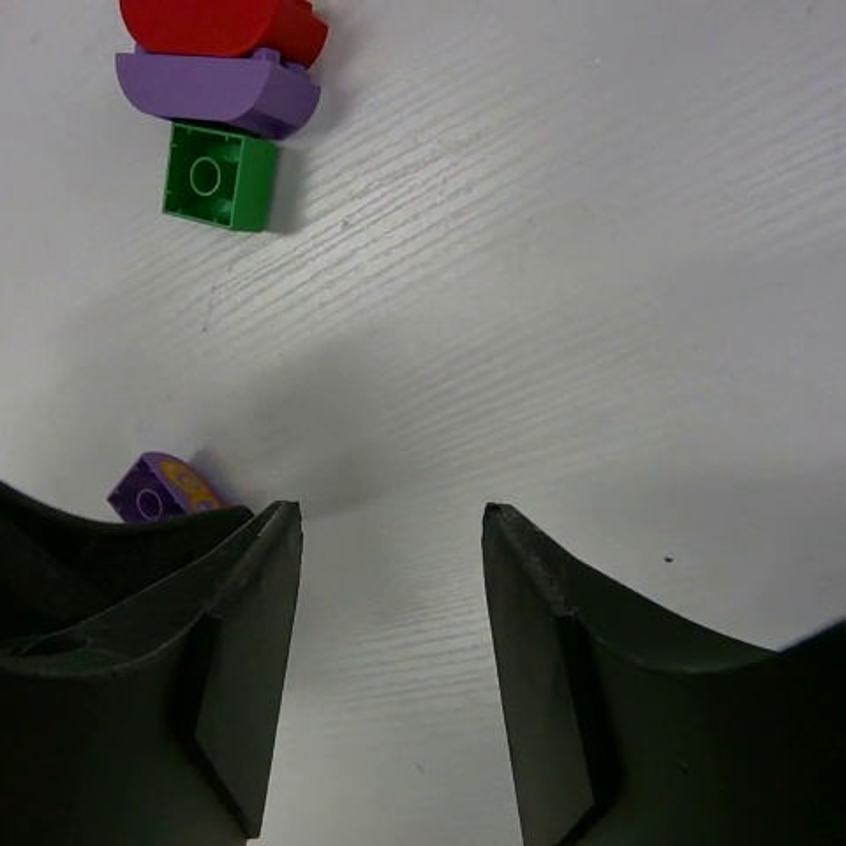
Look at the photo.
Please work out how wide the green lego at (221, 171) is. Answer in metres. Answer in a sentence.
To grasp the green lego at (221, 171), the gripper must open about 0.04 meters.
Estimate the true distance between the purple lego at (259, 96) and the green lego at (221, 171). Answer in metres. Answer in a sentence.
A straight line from the purple lego at (259, 96) to the green lego at (221, 171) would be 0.03 meters long.
